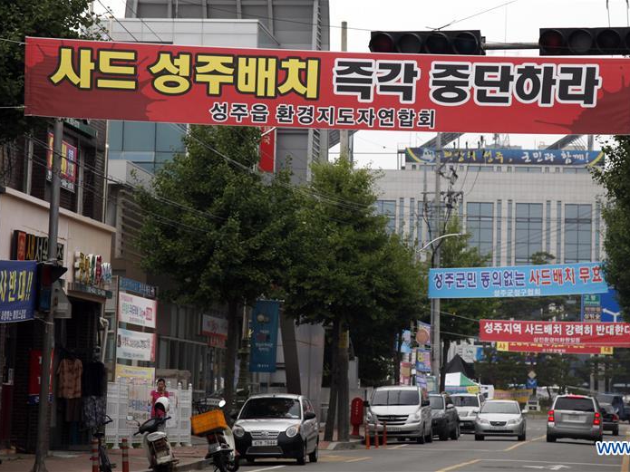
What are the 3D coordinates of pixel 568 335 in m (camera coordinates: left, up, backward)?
(-13.12, -5.15, -61.71)

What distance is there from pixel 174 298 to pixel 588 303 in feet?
125

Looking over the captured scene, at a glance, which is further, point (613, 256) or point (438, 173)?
point (438, 173)

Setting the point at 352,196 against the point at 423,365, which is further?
the point at 423,365

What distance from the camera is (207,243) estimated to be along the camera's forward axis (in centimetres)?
3345

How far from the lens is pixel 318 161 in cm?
4491

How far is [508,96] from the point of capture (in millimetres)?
19538

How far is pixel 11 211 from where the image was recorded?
85.6ft

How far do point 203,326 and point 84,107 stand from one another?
77.9 feet

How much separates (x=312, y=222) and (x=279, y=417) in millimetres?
10661

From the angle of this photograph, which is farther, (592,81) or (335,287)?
(335,287)

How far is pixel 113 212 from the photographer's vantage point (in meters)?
35.1

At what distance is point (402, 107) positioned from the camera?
64.0 ft

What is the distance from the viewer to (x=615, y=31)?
684 inches

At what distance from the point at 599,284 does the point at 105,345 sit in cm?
2288

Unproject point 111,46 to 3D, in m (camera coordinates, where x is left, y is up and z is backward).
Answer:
(3.30, 3.07, -19.42)

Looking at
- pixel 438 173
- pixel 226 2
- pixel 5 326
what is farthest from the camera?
pixel 226 2

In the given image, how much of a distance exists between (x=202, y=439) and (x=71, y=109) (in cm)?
2083

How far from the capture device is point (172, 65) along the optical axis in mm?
19564

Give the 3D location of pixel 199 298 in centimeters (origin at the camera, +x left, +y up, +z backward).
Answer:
(326, -177, -3398)

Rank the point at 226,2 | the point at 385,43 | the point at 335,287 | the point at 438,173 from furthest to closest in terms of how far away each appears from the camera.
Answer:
the point at 226,2 > the point at 438,173 > the point at 335,287 > the point at 385,43

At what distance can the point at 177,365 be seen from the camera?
40.4m

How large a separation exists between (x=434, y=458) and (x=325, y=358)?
98.0 feet
